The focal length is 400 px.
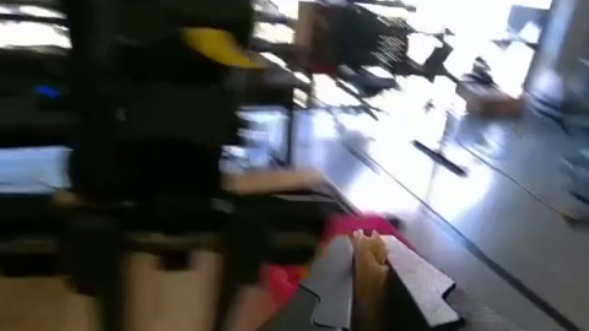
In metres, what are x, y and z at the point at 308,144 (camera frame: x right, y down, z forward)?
(0.131, -0.180, 3.432)

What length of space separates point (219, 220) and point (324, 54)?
2.244 meters

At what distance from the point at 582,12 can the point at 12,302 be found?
15.394 ft

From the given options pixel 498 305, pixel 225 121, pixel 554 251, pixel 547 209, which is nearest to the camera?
pixel 225 121

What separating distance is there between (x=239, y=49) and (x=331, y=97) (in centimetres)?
364.7

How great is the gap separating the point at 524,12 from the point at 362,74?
249.4 cm

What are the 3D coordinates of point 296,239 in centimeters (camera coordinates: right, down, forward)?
(0.2, 4.5, 24.0)

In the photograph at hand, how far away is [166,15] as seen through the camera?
0.220m

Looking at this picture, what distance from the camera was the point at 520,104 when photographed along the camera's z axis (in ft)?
13.770

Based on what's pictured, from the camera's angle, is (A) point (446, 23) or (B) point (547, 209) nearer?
(B) point (547, 209)

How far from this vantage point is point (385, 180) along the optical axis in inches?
113.47

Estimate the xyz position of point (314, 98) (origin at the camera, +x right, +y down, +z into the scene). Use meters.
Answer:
(0.202, -0.624, 3.789)

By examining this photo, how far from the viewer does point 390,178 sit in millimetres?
2931

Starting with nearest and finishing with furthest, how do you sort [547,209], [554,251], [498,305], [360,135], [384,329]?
[384,329] < [498,305] < [554,251] < [547,209] < [360,135]

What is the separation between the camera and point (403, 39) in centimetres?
247.9

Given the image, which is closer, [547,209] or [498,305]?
[498,305]

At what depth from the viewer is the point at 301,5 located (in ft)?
7.324

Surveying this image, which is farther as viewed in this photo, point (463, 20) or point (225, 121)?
point (463, 20)

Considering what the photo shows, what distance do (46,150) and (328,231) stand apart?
0.798 metres

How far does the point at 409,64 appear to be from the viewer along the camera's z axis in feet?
8.478

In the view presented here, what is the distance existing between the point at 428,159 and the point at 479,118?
1355 mm

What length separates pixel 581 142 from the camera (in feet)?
11.717

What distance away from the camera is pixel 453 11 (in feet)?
11.993
